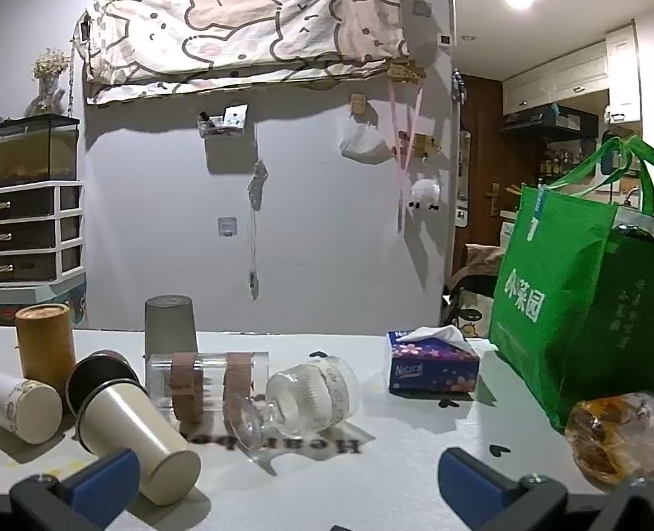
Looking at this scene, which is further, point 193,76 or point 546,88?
point 546,88

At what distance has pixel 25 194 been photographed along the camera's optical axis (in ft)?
3.41

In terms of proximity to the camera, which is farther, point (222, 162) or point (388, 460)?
point (222, 162)

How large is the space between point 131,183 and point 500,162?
2.82 meters

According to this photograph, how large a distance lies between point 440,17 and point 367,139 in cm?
46.3

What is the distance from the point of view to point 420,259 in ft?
4.41

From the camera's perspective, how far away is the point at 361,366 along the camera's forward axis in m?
0.63

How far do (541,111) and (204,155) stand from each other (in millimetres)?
2363

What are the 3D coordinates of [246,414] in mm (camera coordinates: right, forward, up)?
(-77, 419, -141)

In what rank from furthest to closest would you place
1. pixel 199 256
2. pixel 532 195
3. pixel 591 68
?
pixel 591 68 > pixel 199 256 > pixel 532 195

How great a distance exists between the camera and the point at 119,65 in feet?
3.79

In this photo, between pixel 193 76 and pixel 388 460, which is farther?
pixel 193 76

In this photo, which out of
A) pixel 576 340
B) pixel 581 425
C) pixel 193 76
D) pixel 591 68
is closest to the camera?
pixel 581 425

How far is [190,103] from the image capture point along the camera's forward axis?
4.035ft

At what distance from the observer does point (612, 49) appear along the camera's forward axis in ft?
5.84

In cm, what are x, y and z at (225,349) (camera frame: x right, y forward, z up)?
(-15.3, 67.6, -12.5)

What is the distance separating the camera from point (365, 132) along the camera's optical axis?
1.27 metres

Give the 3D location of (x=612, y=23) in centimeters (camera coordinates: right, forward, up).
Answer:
(135.8, 166.7, 120.9)

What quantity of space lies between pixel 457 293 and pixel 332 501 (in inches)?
43.48

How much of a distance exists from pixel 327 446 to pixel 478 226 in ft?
10.32

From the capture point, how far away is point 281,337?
73.3 centimetres

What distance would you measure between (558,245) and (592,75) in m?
2.24

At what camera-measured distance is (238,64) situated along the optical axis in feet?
3.88
